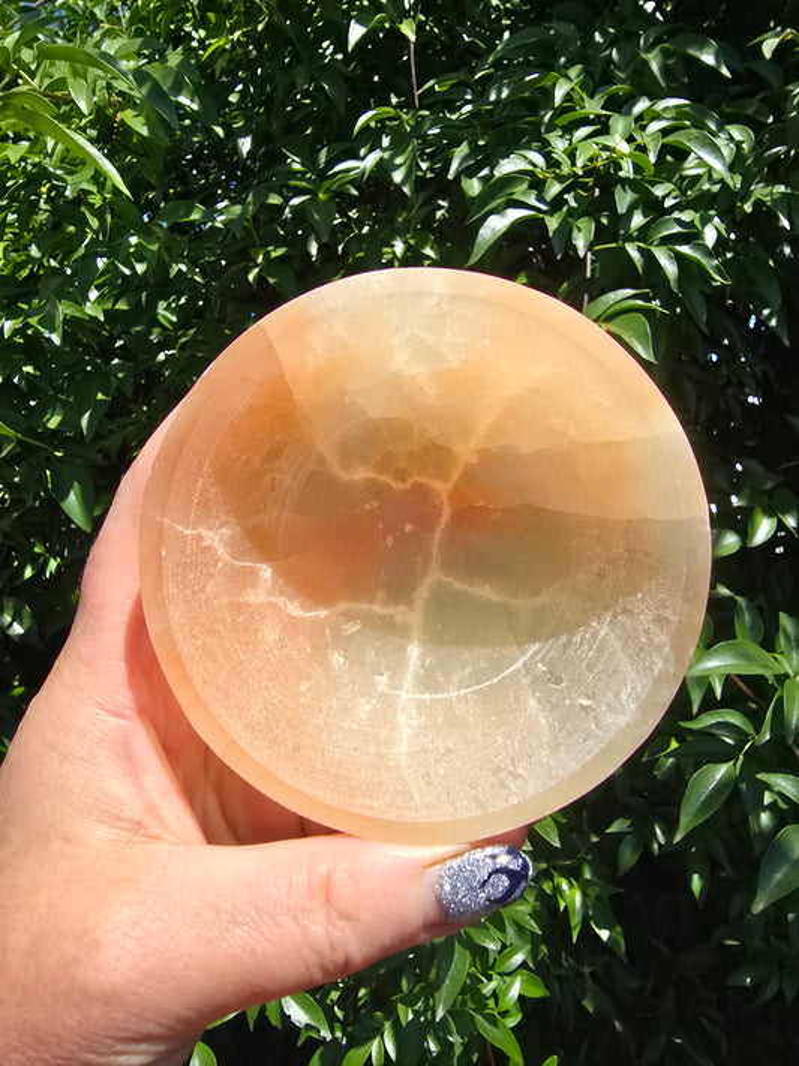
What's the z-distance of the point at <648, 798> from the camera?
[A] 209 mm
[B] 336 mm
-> B
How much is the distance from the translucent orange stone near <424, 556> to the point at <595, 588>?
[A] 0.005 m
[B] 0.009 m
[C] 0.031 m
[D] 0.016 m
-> C
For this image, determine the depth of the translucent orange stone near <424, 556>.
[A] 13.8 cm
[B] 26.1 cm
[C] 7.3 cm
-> B
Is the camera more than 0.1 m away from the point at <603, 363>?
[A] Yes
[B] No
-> A
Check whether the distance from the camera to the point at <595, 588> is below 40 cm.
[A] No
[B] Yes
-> B
